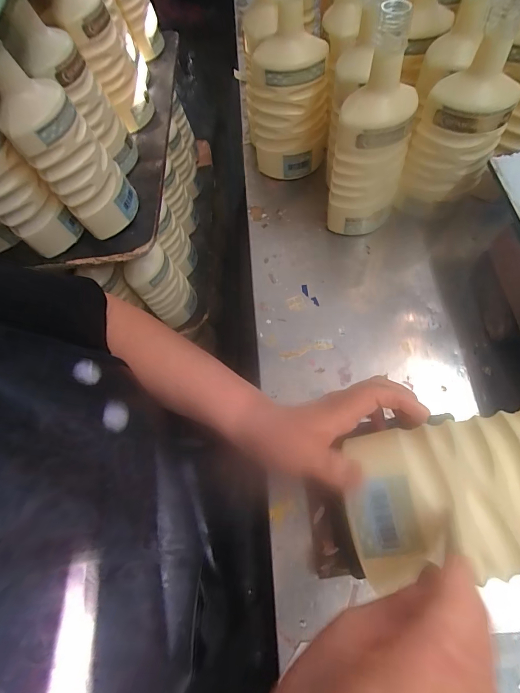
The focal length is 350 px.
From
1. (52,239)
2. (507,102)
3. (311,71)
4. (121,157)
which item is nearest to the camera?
(507,102)

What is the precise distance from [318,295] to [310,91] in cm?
26.9

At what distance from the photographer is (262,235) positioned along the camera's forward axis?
19.93 inches

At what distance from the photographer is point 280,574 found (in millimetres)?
352

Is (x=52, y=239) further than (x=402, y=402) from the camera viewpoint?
Yes

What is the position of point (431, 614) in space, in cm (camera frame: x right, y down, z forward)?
(7.4, 11.2, 15.3)

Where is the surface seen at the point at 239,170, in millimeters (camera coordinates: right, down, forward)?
(-83, -803, 1494)

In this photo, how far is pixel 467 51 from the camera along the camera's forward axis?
348mm

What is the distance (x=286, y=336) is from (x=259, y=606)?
0.940 feet

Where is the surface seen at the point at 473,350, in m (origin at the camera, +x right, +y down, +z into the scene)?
(0.264, 0.002, 0.404)

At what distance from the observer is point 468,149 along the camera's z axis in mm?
367

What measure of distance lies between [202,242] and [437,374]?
613 mm

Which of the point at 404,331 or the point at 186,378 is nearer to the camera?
the point at 186,378

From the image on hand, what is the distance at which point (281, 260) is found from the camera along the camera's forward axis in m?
0.487

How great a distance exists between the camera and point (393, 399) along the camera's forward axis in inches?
10.57

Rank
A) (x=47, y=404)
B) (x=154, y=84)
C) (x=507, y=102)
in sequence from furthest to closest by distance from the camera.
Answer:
(x=154, y=84)
(x=507, y=102)
(x=47, y=404)

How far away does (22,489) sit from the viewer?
209 mm

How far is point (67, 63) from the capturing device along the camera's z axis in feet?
1.302

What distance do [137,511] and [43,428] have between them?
8.2cm

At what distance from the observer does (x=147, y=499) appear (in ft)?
0.863

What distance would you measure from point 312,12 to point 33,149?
0.447 meters

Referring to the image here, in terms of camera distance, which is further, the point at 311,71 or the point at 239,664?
the point at 311,71

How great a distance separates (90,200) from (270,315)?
0.269 m
